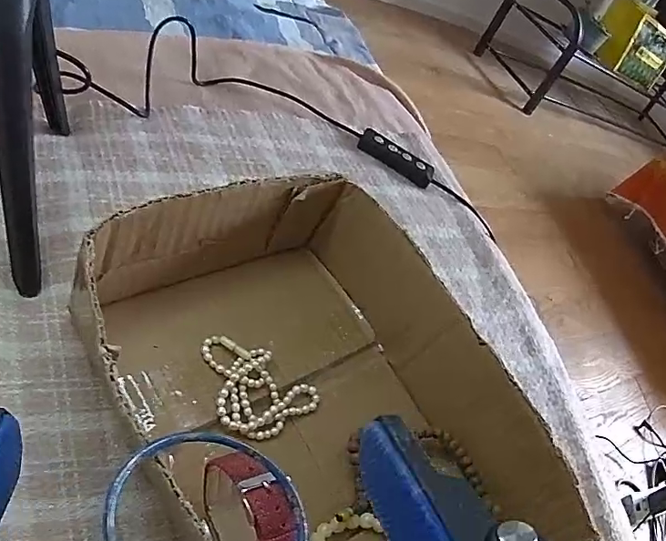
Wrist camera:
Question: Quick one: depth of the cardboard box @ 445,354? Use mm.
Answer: About 305 mm.

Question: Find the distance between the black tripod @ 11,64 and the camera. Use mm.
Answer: About 202 mm.

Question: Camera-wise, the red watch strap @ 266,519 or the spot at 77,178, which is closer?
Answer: The red watch strap @ 266,519.

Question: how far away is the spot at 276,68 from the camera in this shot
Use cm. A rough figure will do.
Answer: About 49 cm.

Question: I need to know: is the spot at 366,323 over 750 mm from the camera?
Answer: No.

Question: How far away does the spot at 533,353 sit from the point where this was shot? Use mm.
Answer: About 403 mm.

